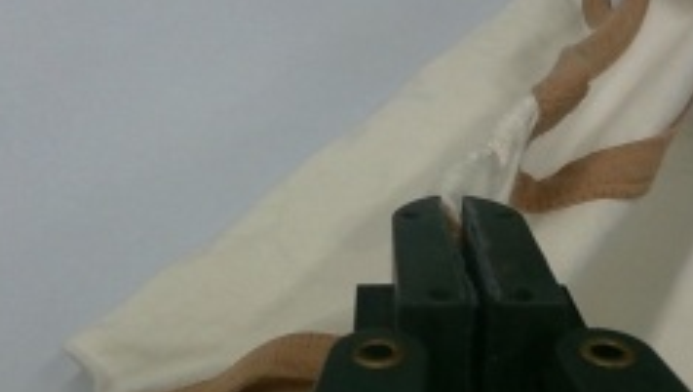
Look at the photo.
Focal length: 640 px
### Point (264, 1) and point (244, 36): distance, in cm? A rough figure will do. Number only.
3

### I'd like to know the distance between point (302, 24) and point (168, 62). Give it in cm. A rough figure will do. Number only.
7

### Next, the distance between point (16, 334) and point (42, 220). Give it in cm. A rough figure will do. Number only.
5

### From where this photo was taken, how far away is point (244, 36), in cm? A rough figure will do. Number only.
31

